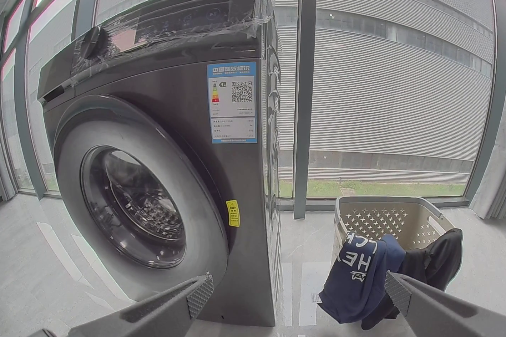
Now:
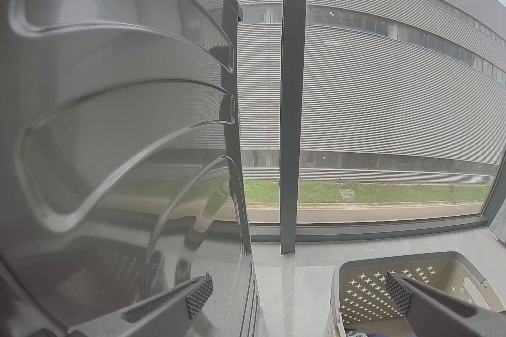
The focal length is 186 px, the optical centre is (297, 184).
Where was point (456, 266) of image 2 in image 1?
[421, 210]
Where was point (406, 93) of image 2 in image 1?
[389, 94]
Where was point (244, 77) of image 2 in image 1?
hidden
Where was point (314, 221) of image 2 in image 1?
[319, 196]
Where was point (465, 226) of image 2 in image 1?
[447, 205]
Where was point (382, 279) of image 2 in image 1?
[368, 215]
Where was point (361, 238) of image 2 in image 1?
hidden
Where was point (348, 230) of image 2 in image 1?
hidden
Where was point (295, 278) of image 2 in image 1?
[306, 234]
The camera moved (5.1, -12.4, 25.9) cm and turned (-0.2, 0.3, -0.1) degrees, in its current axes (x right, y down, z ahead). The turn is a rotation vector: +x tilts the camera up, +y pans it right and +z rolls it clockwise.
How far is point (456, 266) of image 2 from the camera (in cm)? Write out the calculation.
In image 1: (421, 210)
Lens distortion: too large to triangulate
Depth by eye ≈ 37.8 cm
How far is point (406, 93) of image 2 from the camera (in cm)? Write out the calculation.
In image 1: (389, 94)
Lens distortion: too large to triangulate
Depth by eye ≈ 70.3 cm
